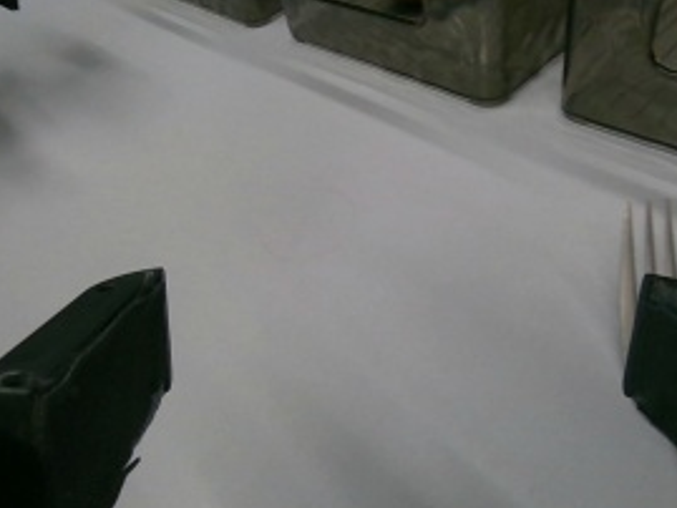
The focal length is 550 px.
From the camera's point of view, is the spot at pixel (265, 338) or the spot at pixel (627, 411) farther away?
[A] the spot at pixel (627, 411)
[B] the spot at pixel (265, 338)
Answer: B
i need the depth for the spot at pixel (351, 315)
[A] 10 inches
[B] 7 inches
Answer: B
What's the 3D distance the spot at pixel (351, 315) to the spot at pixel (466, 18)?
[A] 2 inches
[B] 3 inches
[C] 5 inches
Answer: C
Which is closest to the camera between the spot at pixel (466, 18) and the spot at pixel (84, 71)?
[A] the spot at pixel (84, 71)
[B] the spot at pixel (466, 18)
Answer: B
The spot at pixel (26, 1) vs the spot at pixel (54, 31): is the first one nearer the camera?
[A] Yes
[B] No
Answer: B
